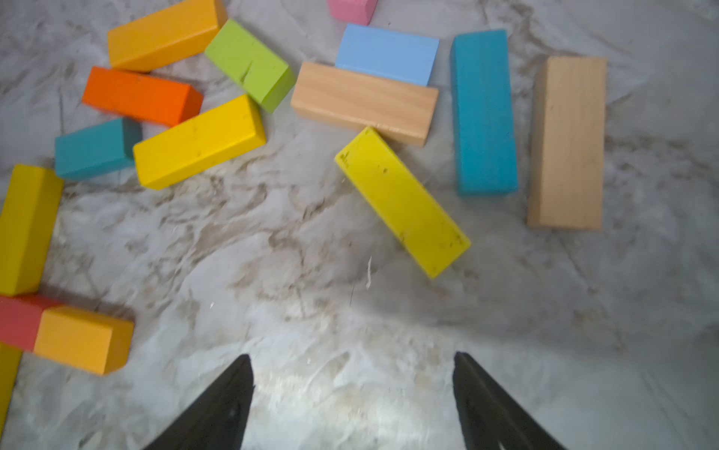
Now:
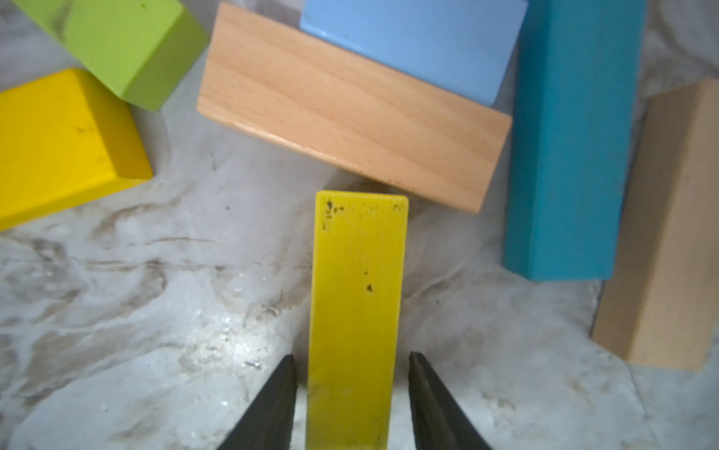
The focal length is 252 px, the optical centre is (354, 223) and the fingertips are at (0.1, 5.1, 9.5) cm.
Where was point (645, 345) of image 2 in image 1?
[550, 211]
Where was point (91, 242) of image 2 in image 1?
[235, 175]
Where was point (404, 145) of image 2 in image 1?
[385, 108]
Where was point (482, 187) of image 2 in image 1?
[425, 123]
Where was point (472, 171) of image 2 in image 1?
[419, 116]
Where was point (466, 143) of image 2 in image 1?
[415, 103]
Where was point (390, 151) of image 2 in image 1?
[377, 111]
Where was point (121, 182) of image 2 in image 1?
[256, 139]
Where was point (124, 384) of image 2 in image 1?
[239, 253]
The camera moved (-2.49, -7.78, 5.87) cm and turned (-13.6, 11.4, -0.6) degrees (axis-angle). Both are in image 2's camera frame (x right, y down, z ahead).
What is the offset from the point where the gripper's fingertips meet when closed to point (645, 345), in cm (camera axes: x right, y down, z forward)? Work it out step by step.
Match in image 1: (550, 211)
Lens distortion: small
With the camera's turn undone = (550, 211) rotated by (13.6, -11.4, 0.6) degrees = (485, 156)
Disparity in y = 156 − 345 = -189 px
Pixels from centre = 156 − 223 = -67 px
Depth = (focal length × move down − pixels from centre × move ahead) / disparity = (252 × (-7.78) − (-67) × 5.87) / (-189) = (-1960.56 − (-393.29)) / (-189) = -1567.27 / (-189) = 8.3 cm
Right of the camera ≈ 9.6 cm
Down from the camera ≈ 3.7 cm
Offset = (right, down, depth) − fingertips = (9.6, 3.7, 8.3) − (0.1, 5.1, 9.5) = (9.5, -1.4, -1.2) cm
Is that point where the fingertips would close? no
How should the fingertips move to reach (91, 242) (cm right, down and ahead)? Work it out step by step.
Match in image 1: (235, 175)
Lens distortion: small
With the camera's turn undone = (235, 175) rotated by (13.6, -11.4, 0.6) degrees = (153, 95)
Disparity in y = 95 − 242 = -147 px
Pixels from centre = 95 − 223 = -128 px
Depth = (focal length × move down − pixels from centre × move ahead) / disparity = (252 × (-7.78) − (-128) × 5.87) / (-147) = (-1960.56 − (-751.36)) / (-147) = -1209.2 / (-147) = 8.2 cm
Right of the camera = (x − centre x) × depth / focal length = (91 − 354) × 8.2 / 252 = -8.6 cm
Down from the camera = (y − centre y) × depth / focal length = (242 − 223) × 8.2 / 252 = 0.6 cm
Offset = (right, down, depth) − fingertips = (-8.6, 0.6, 8.2) − (0.1, 5.1, 9.5) = (-8.7, -4.5, -1.3) cm
Is that point where the fingertips would close? no
